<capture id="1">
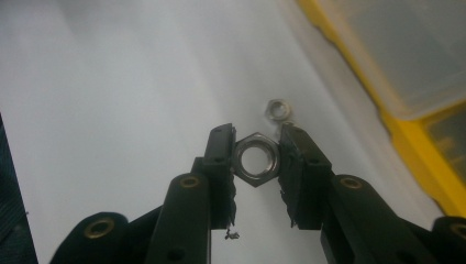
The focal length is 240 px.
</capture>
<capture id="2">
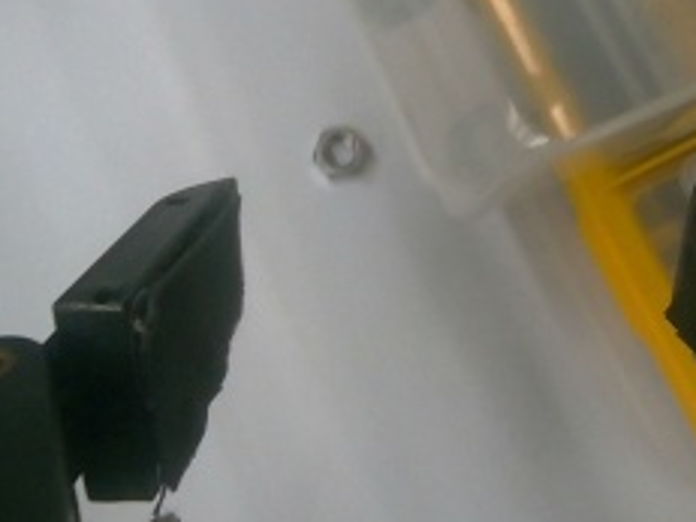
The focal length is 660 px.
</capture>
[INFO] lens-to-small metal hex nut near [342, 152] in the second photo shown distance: 11.3 inches.
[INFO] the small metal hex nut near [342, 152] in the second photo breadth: 1.0 inches.
